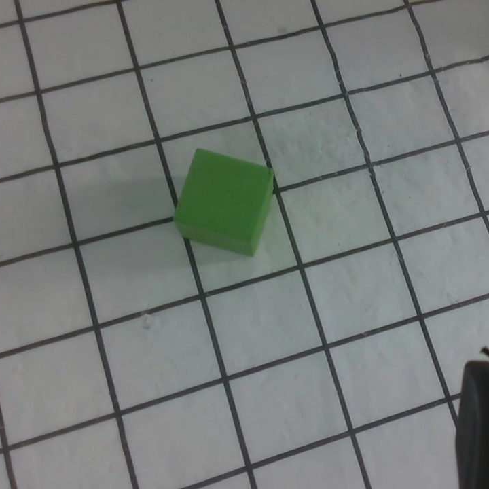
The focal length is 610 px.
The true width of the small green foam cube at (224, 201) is 1.4 in.
